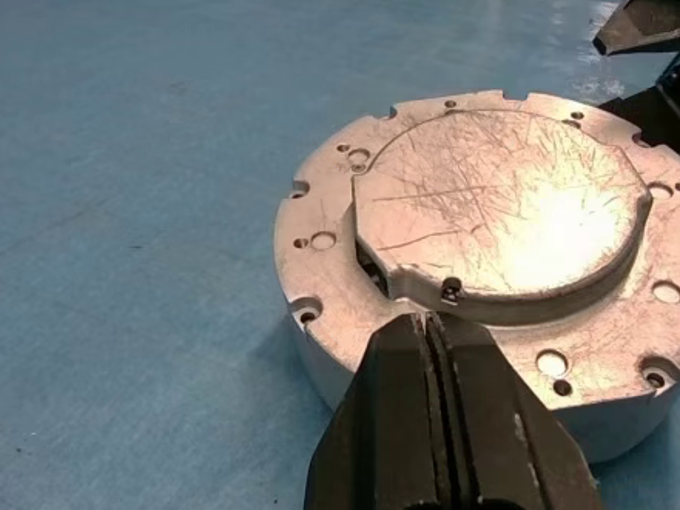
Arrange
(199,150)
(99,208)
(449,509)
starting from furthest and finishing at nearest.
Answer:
1. (199,150)
2. (99,208)
3. (449,509)

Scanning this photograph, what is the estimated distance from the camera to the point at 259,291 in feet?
0.550

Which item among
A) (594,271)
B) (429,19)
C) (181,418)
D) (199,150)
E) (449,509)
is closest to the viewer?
(449,509)

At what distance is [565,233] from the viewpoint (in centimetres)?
11.8

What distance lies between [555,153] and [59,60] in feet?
0.727

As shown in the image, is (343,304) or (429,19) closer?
(343,304)

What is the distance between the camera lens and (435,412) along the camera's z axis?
7.1 centimetres

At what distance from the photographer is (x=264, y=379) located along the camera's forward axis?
0.481ft

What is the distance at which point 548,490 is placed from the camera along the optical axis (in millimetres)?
61

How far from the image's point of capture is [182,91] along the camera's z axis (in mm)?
249

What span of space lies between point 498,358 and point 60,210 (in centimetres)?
15.6

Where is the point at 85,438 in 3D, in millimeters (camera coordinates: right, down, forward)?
(-55, 40, 133)

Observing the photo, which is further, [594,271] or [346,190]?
[346,190]

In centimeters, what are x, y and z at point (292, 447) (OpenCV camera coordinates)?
(-1.0, 4.2, 13.4)

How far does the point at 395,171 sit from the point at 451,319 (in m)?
0.049

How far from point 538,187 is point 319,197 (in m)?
0.048

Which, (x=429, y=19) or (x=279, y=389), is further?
(x=429, y=19)

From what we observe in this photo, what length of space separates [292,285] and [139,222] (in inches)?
3.34

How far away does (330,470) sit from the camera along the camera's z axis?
6.6cm

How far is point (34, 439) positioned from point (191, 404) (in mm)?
33

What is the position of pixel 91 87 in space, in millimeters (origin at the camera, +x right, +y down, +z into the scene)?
(-100, -68, 247)

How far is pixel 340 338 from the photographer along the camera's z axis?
4.39 inches

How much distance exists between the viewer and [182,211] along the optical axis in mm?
191
